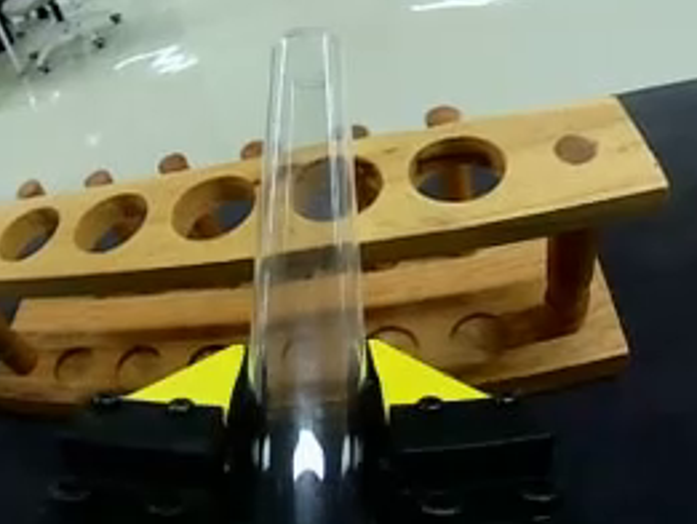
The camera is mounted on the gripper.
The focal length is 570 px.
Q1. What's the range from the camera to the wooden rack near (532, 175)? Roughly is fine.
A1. 12 centimeters

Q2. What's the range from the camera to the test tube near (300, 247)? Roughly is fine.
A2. 11 centimeters

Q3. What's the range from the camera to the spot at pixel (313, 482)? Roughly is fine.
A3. 9 centimeters

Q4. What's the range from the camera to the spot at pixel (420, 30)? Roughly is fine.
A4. 200 centimeters

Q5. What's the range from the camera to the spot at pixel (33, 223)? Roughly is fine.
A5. 15 centimeters

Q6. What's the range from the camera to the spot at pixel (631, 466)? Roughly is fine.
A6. 15 centimeters

